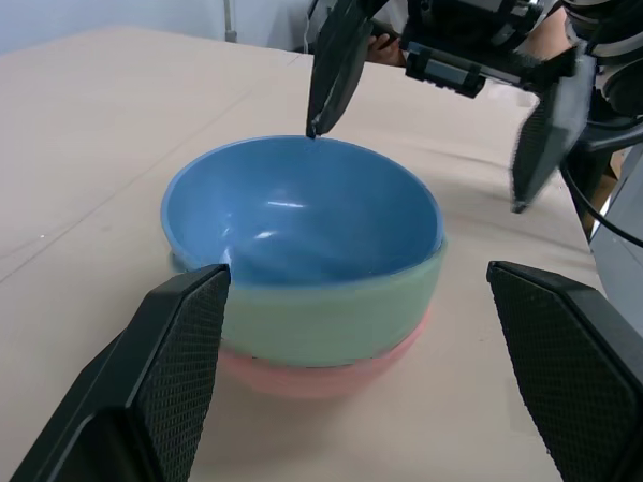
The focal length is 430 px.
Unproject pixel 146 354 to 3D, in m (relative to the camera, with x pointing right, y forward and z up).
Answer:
(-0.026, 0.063, -0.017)

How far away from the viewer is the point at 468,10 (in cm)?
16.7

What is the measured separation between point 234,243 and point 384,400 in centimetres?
12.7

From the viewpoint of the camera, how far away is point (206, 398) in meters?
0.083

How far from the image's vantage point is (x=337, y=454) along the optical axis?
207mm

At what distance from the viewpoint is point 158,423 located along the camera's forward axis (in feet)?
0.202

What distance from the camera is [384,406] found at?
227 mm

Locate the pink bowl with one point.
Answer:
(310, 373)

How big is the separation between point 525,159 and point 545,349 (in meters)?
0.099

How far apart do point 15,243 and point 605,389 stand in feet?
1.261

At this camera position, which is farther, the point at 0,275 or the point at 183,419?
the point at 0,275

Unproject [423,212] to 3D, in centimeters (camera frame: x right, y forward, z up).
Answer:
(5.6, 23.4, 1.6)

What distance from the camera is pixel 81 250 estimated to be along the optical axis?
1.047 feet

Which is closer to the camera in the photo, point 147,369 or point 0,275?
point 147,369

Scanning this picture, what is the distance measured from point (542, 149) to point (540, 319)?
0.088m

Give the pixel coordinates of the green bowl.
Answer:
(333, 313)

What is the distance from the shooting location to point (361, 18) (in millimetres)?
164

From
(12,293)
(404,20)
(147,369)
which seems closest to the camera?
(147,369)

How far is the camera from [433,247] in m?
0.212
